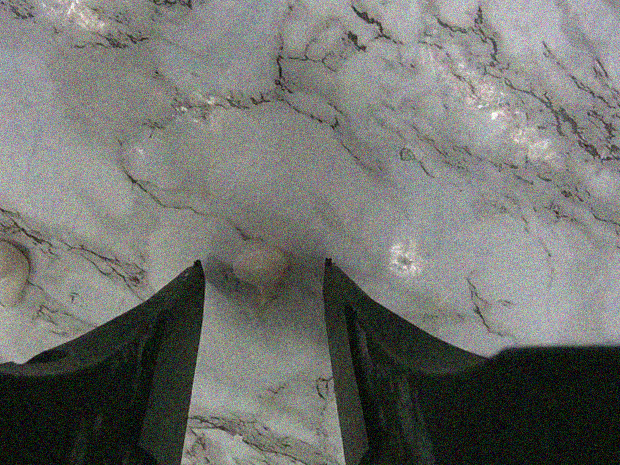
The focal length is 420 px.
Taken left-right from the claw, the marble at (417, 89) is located 4.6 cm right.
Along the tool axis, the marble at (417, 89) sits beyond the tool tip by 2.7 cm.
